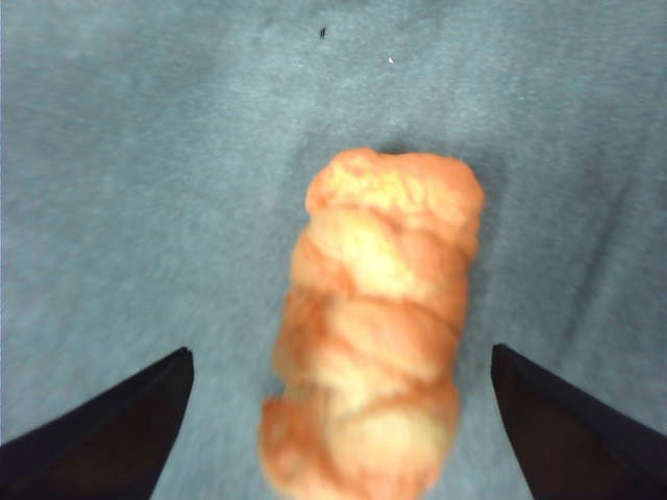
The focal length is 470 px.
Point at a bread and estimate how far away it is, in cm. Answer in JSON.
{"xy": [374, 322], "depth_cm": 13.4}
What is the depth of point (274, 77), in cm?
19.2
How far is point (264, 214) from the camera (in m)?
0.182
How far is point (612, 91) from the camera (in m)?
0.175
